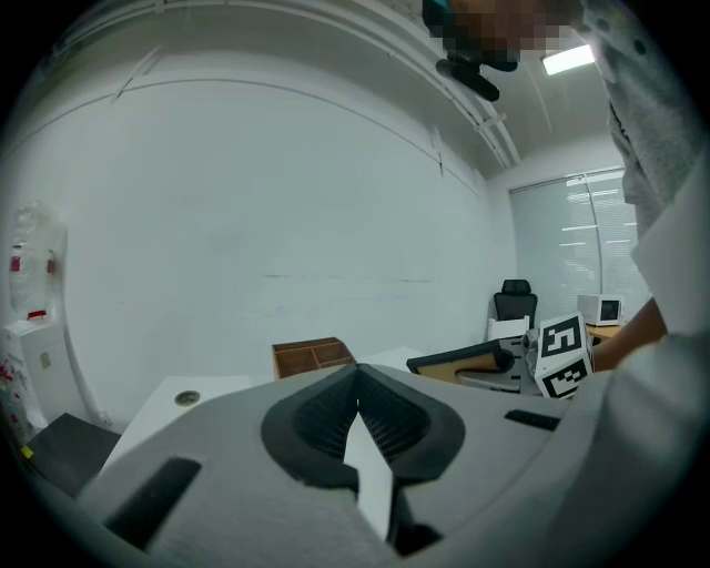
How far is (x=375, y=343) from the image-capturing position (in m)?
0.874

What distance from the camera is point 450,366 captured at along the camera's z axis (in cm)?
22.6

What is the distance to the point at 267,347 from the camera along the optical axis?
24.39 inches

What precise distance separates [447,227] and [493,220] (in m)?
1.515

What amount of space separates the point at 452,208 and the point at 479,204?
87.5cm

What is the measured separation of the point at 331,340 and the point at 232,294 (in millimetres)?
424

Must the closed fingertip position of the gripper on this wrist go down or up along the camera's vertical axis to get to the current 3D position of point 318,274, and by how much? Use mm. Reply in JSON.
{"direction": "up", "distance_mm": 84}

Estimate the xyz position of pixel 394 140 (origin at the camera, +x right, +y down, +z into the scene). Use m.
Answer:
(0.291, -1.038, 0.995)

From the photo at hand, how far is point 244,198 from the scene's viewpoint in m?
0.573

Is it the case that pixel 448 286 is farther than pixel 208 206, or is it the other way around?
pixel 448 286

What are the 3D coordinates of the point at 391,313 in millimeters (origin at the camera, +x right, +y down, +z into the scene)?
(206, 181, 927)

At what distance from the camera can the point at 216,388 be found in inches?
12.76

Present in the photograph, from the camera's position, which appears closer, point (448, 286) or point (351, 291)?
point (351, 291)

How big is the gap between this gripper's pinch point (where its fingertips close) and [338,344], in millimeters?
382

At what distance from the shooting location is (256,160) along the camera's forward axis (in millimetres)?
585

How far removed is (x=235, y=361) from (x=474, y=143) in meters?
3.786

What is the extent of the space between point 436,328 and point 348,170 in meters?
1.210

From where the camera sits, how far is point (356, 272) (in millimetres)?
819

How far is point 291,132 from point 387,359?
115.4 centimetres

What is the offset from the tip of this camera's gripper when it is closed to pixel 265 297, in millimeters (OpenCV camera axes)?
(-363, 12, 511)

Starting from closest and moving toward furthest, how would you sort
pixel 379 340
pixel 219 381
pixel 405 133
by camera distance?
pixel 219 381, pixel 379 340, pixel 405 133

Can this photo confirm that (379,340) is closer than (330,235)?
No

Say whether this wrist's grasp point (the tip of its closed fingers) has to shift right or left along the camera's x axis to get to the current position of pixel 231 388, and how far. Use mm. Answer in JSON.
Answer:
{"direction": "left", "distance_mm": 338}

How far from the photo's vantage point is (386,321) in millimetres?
910

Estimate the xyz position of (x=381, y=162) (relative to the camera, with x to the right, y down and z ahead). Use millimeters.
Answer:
(166, -753, 920)

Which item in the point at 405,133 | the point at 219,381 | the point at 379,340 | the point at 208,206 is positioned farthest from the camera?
the point at 405,133

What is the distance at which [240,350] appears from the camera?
22.28 inches
